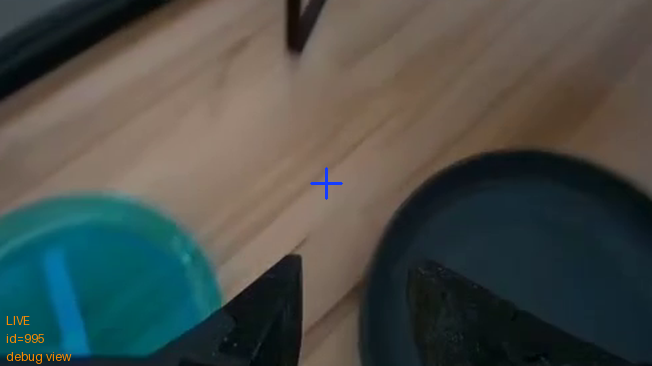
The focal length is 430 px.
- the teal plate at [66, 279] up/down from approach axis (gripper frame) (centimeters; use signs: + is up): -6.0
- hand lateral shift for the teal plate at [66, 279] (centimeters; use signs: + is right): -14.6
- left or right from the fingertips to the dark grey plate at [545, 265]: right
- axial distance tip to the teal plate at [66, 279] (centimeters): 10.3
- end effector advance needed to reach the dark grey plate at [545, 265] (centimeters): 11.6
